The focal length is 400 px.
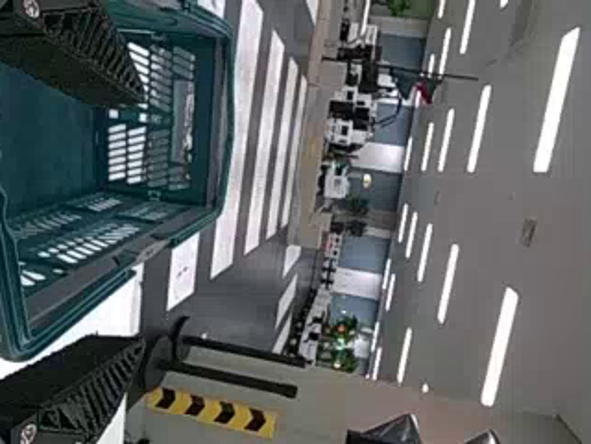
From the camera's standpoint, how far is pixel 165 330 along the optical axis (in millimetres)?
2548

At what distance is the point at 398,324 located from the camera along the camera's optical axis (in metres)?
10.09

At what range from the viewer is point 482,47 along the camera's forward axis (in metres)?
6.49

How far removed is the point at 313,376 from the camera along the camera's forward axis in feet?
9.49

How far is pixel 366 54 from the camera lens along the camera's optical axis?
27.246ft

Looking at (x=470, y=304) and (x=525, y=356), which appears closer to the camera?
(x=525, y=356)

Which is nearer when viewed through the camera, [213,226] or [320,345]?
[213,226]

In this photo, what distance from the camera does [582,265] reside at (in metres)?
2.83

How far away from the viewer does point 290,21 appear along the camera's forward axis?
445.0 cm

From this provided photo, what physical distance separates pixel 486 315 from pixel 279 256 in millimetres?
3079

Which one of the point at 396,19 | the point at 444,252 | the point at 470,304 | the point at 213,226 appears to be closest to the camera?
the point at 213,226

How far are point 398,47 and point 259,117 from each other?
36.353ft

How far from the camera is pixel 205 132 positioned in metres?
0.43

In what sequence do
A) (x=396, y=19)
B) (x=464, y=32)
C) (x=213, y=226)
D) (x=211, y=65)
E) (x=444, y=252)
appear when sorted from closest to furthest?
(x=211, y=65)
(x=213, y=226)
(x=444, y=252)
(x=464, y=32)
(x=396, y=19)

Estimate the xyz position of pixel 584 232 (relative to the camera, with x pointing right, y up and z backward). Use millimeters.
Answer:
(2084, -73, -2874)

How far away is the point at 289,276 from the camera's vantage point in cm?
770.2

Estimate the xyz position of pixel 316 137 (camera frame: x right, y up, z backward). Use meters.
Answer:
(0.381, 1.526, -7.268)

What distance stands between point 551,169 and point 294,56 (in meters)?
3.13

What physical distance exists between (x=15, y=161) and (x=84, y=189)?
104 mm

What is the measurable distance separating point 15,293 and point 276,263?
594.4 centimetres

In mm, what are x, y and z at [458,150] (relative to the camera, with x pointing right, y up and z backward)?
(2877, 1256, -7048)

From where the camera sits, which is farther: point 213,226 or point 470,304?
point 470,304

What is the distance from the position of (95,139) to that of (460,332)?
5.63m
